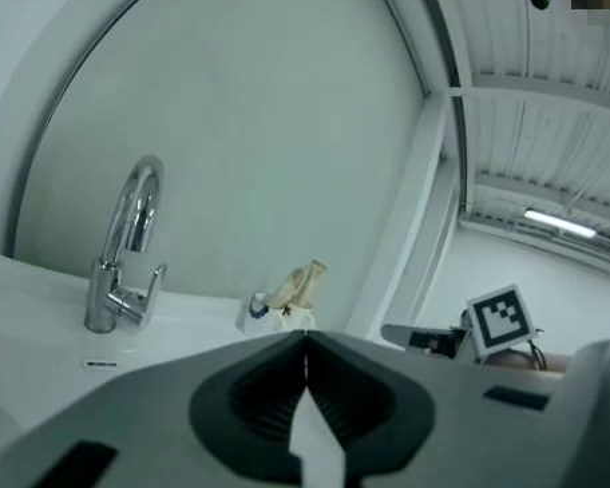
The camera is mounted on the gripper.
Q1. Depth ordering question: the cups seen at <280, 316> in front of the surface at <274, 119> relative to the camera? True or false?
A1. True

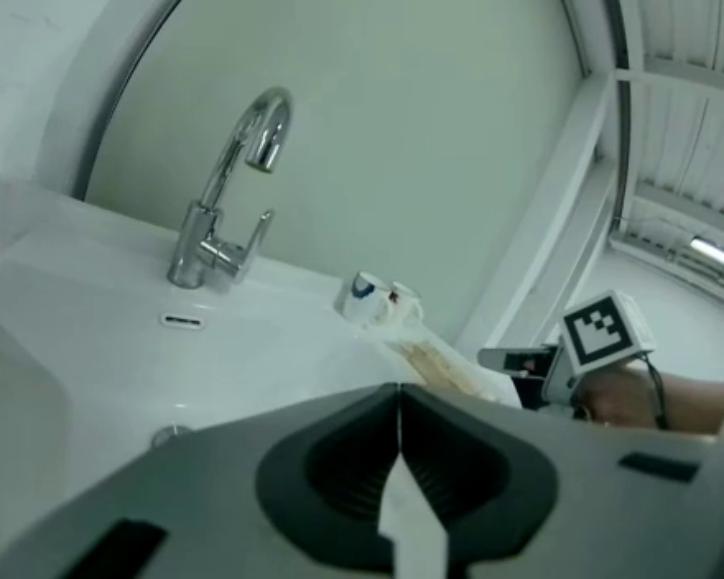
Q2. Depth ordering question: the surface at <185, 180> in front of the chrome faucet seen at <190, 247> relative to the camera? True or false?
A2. False

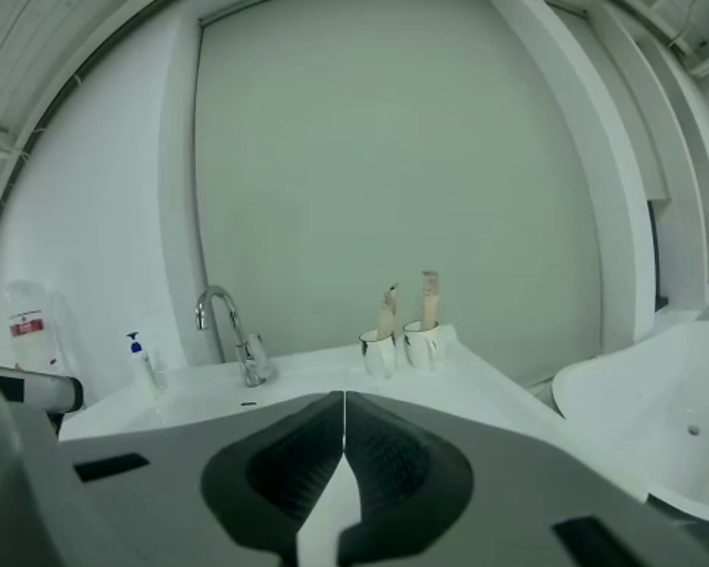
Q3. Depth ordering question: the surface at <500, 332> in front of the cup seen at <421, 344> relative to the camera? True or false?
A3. False

